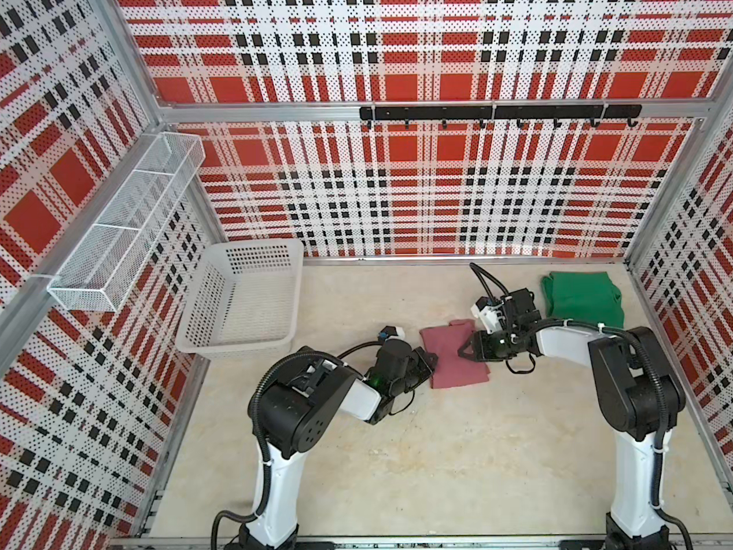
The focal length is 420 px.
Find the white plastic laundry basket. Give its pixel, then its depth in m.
(242, 298), 1.150 m
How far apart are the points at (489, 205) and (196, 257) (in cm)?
78.8
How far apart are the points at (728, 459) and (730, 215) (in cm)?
52.4
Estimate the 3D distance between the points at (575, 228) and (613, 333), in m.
0.65
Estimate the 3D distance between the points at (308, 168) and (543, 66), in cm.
57.8
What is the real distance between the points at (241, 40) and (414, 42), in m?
0.33
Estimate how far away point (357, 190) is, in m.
1.11
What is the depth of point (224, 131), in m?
0.96
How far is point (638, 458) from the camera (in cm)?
58.5
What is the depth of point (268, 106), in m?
0.92
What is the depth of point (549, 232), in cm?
123.0
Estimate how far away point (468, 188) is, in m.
1.11
